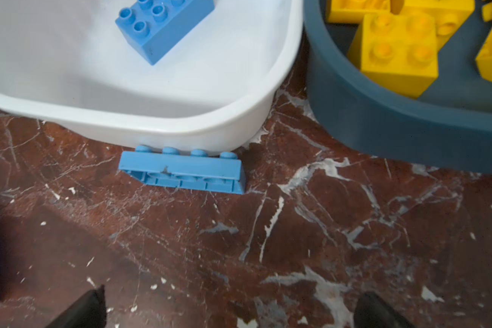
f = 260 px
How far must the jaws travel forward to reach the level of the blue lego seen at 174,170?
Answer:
Around 0.050 m.
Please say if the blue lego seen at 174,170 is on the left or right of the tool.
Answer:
Left.
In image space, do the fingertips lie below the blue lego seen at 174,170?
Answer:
Yes.
